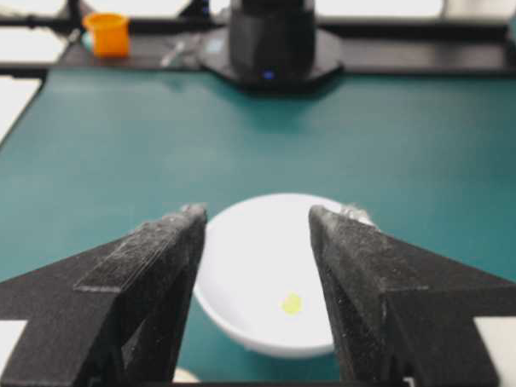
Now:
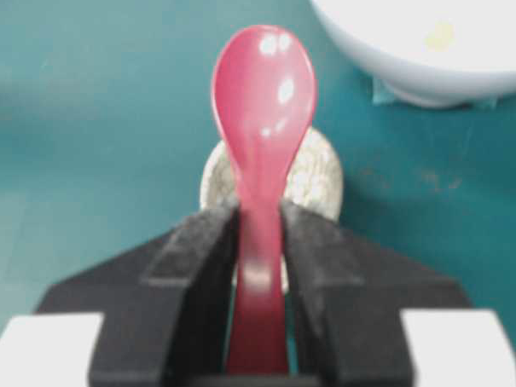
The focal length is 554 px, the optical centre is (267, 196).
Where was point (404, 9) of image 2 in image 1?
[272, 278]
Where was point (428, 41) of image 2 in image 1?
[284, 305]
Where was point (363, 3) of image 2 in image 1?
[242, 275]
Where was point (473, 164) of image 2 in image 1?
out of view
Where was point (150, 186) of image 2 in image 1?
out of view
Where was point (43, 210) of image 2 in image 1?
out of view
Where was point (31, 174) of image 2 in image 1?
out of view
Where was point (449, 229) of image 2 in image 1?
out of view
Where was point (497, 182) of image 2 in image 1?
out of view
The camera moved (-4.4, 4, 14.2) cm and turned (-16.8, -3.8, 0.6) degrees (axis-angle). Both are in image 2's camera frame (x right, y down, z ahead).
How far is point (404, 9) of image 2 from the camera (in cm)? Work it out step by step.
Match in image 1: (272, 278)
Lens distortion: small
With the camera's turn undone = (272, 278) rotated by (16.8, 3.8, -0.6) degrees = (309, 114)
Shift in y = 114 - 9 = 105 px
Pixels from centre = 114 - 196 = -82 px
Depth = (focal length * move down - pixels from centre * move ahead) / shift = (554 * 4 - (-82) * 14.2) / 105 = (2216 - (-1164.4)) / 105 = 3380.4 / 105 = 32.2 cm
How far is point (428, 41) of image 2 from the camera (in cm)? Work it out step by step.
Match in image 1: (284, 305)
Lens distortion: small
With the camera's turn undone = (284, 305) rotated by (16.8, 3.8, -0.6) degrees = (321, 141)
Shift in x = 321 - 428 = -107 px
Pixels from centre = 321 - 267 = 54 px
Depth = (focal length * move right - pixels from centre * move ahead) / shift = (554 * (-4.4) - 54 * 14.2) / (-107) = (-2437.6 - 766.8) / (-107) = -3204.4 / (-107) = 29.9 cm
